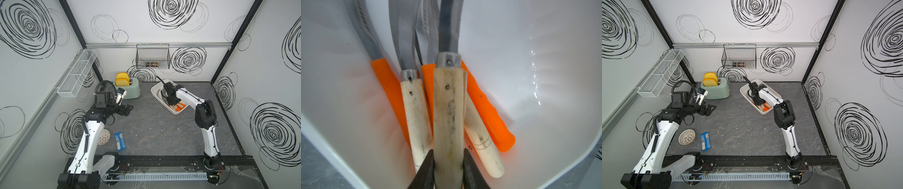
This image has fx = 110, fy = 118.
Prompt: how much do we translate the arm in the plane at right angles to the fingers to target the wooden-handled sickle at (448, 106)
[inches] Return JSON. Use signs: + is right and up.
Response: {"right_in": 0, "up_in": 2}

